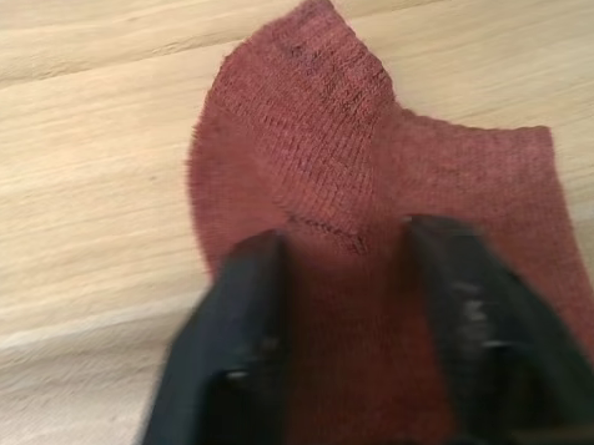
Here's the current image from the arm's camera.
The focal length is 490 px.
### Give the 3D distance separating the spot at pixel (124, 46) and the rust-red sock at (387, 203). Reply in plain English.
7.8 centimeters

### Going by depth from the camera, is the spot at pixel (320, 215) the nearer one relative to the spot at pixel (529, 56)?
Yes

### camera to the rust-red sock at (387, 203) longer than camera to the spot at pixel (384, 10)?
No

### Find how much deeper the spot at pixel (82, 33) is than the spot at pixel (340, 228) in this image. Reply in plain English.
Close to 2.6 centimeters.

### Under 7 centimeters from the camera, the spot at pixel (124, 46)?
No

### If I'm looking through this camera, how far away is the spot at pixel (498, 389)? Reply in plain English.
Roughly 7.3 centimeters from the viewpoint.

